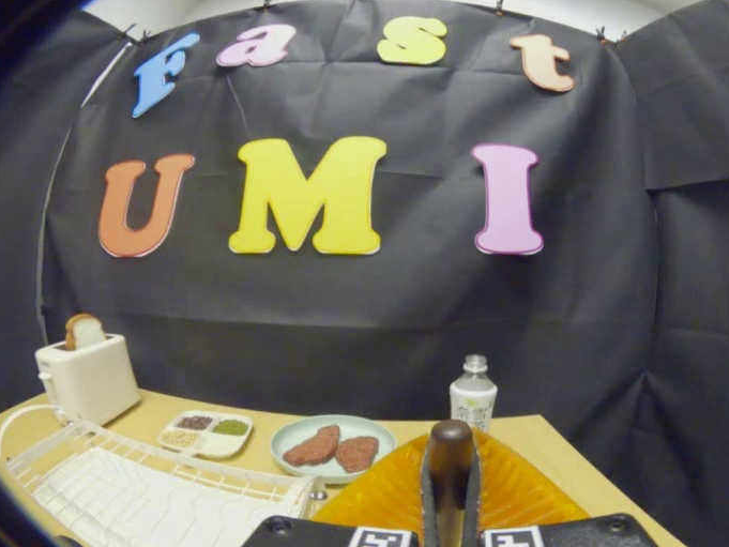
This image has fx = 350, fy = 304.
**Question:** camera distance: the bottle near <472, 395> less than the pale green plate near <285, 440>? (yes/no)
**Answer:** yes

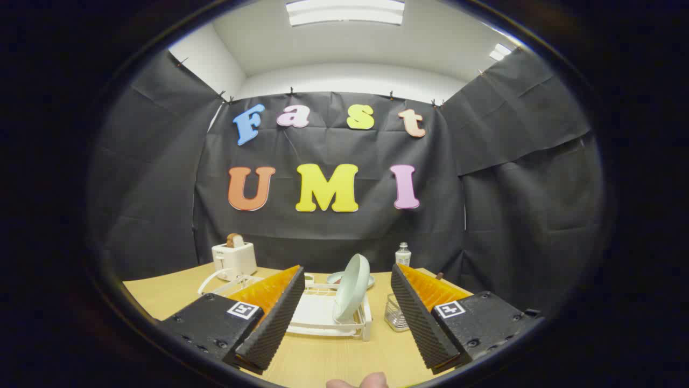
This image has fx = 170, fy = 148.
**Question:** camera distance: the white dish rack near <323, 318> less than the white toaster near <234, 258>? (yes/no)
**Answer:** yes

